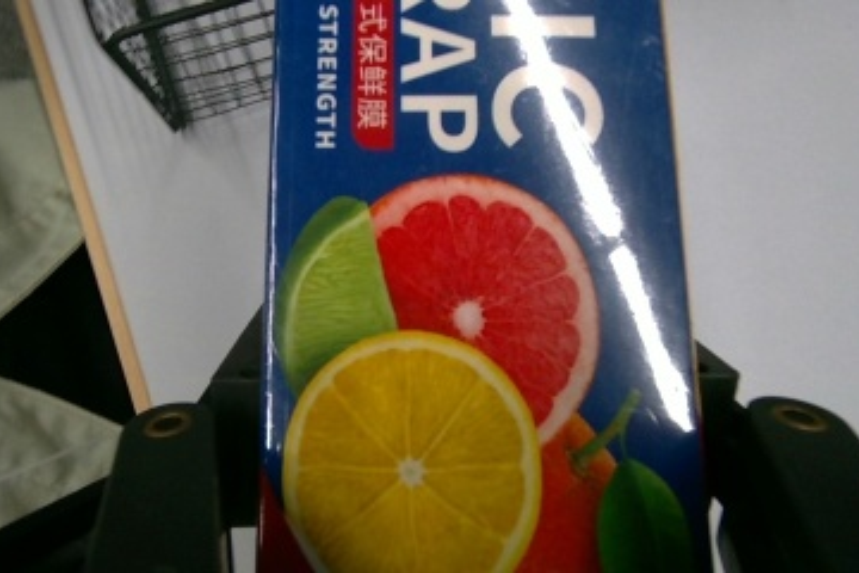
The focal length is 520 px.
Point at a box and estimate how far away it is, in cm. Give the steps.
Location: (483, 440)
Edge pixels: (268, 285), (683, 285)
Size in the image = 683 − 268 = 415 px
Actual size ≈ 5.0 cm
Distance from the camera = focal length × actual size ÷ size in the image = 520 × 5.0 ÷ 415 = 6.3 cm
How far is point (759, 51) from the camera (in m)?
0.29
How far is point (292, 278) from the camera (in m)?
0.06
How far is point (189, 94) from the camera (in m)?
0.27
